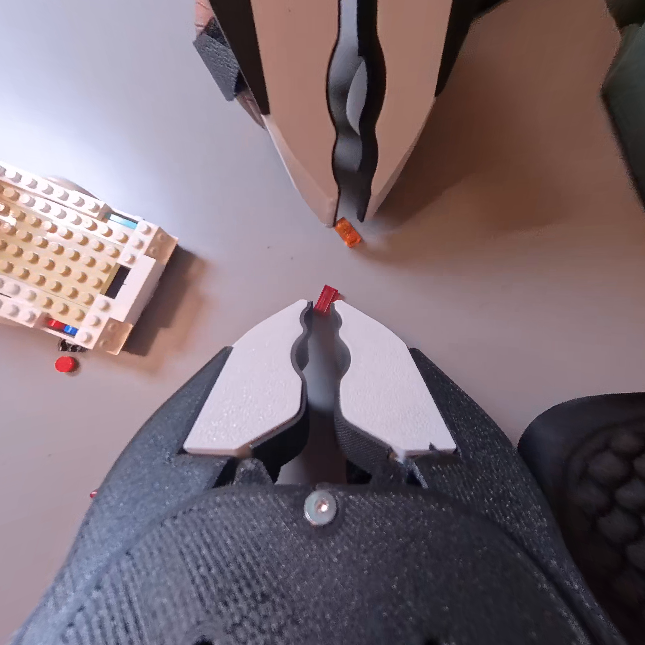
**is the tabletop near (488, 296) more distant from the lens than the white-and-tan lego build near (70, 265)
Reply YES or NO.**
YES

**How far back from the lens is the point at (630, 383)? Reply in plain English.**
That's 14.9 cm.

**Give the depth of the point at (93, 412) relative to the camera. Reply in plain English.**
I'd estimate 13.4 cm.

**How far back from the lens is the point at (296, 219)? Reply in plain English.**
15.6 cm from the camera.

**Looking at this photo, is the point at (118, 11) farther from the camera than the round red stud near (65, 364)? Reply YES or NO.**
YES

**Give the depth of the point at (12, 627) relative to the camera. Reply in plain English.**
The depth is 11.8 cm.

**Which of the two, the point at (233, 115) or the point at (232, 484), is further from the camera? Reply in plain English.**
The more distant is the point at (233, 115).

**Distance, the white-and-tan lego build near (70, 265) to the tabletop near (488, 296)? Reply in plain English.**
They're about 21.4 cm apart.

